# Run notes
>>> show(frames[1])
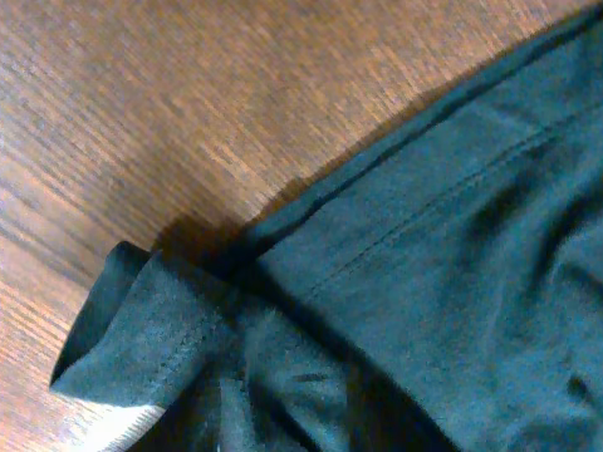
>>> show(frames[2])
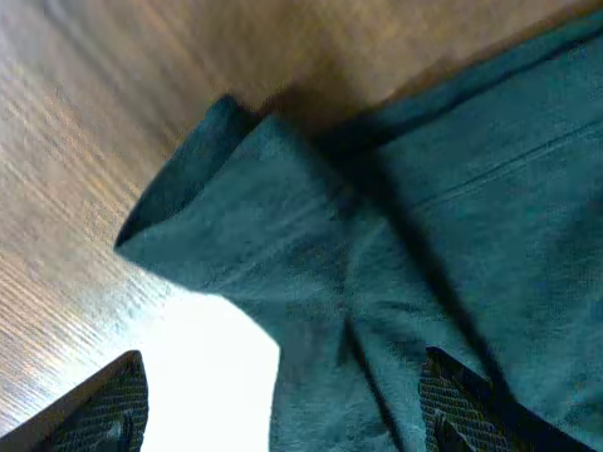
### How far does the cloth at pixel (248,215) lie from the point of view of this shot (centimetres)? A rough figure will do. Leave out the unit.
10

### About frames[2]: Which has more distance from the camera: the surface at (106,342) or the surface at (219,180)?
surface at (106,342)

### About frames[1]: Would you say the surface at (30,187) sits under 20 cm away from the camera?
yep

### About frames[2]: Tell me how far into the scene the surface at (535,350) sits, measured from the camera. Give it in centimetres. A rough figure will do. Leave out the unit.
14

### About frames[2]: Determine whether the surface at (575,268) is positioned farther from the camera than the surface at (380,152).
yep

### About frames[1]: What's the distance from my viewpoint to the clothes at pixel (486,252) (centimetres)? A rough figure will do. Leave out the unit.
14

